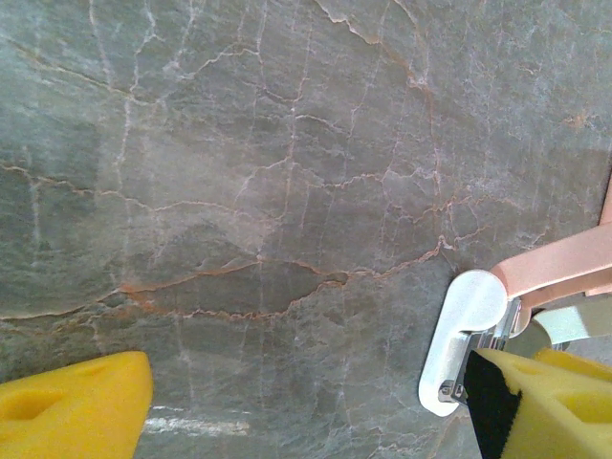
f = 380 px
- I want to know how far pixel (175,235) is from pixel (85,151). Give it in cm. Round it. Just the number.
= 3
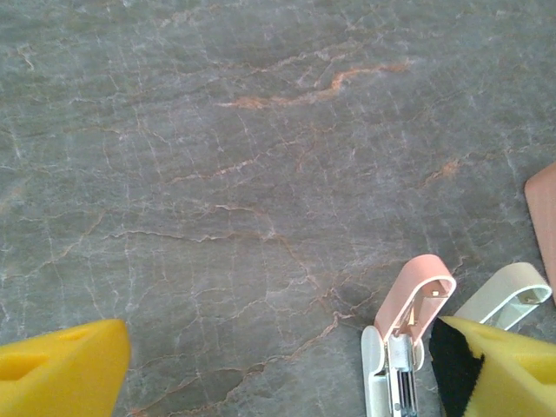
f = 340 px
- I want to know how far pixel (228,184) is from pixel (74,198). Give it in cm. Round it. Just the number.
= 10
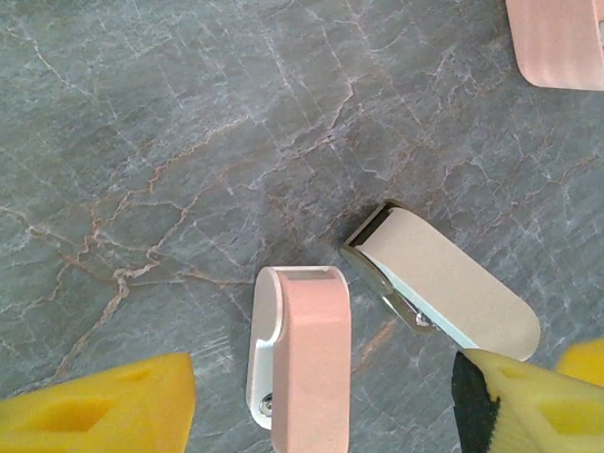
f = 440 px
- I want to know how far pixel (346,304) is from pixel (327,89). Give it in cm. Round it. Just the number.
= 8
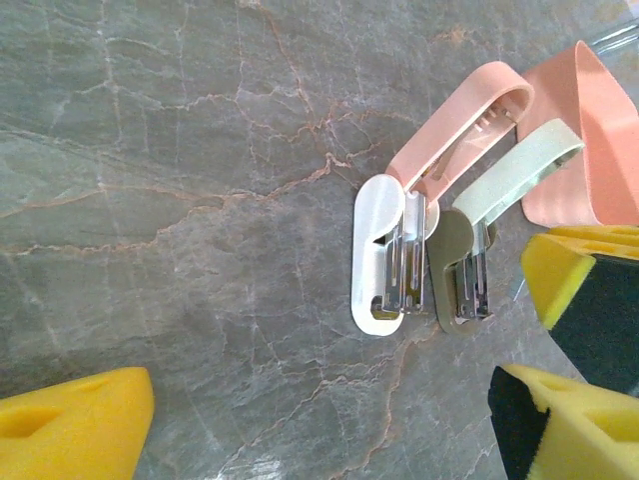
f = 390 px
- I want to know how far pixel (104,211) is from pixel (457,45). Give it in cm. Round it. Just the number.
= 24
